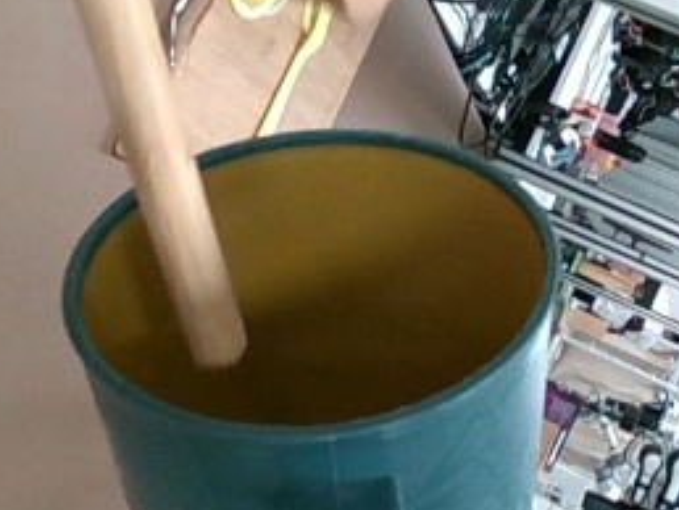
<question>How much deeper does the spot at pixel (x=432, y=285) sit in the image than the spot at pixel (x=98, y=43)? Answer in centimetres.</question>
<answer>Subtracting the depth of the spot at pixel (x=98, y=43) from that of the spot at pixel (x=432, y=285) gives 5.9 cm.</answer>
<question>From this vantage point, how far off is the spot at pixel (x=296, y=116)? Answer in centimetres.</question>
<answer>As far as I can tell, the spot at pixel (x=296, y=116) is 87.4 cm from the camera.</answer>
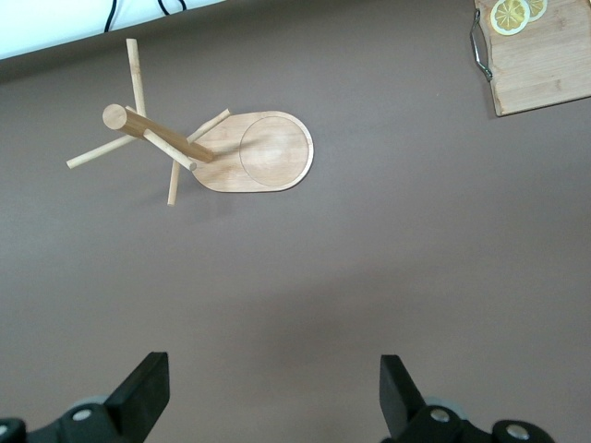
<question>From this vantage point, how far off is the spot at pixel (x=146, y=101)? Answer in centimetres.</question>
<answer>As far as I can tell, the spot at pixel (x=146, y=101) is 62.9 cm from the camera.</answer>
